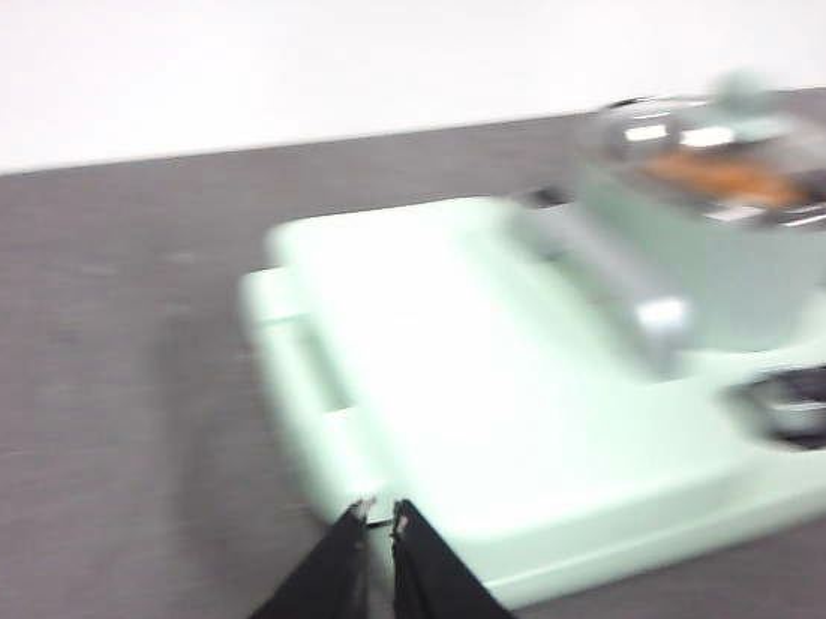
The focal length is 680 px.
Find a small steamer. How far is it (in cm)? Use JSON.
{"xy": [714, 254], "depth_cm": 35.8}
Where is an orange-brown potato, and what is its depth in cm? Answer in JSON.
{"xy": [729, 180], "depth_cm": 37.9}
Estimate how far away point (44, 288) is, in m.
0.512
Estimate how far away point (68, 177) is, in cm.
64.8
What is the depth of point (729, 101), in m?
0.370
